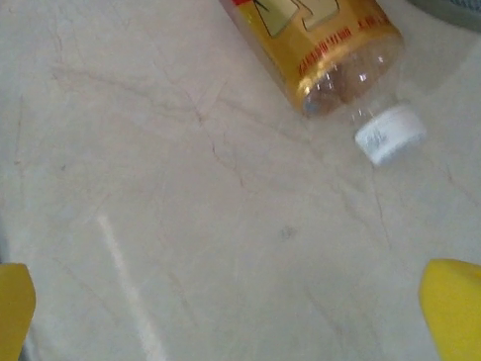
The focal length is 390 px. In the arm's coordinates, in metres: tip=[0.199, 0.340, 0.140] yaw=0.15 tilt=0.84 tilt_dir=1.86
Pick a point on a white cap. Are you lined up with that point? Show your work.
White cap: at (394, 130)
Where the gripper would land if lowered vertically: (263, 285)
Error right in the image ≈ 0.068 m
Error up in the image ≈ 0.066 m
Image right, in the arm's axes = (cos(yaw), sin(yaw)) = (cos(0.15), sin(0.15)) = (0.989, 0.149)
Image up, in the arm's axes = (-sin(yaw), cos(yaw)) = (-0.149, 0.989)
Move = error right × image right + error up × image up = 0.068 × (0.989, 0.149) + 0.066 × (-0.149, 0.989) = (0.057, 0.075) m
New position = tip + move = (0.199, 0.340) + (0.057, 0.075) = (0.256, 0.415) m
Distance to move = √(0.057² + 0.075²) = 0.094 m
Lined up (within 0.02 m)? 0.094 ≥ 0.02, so no
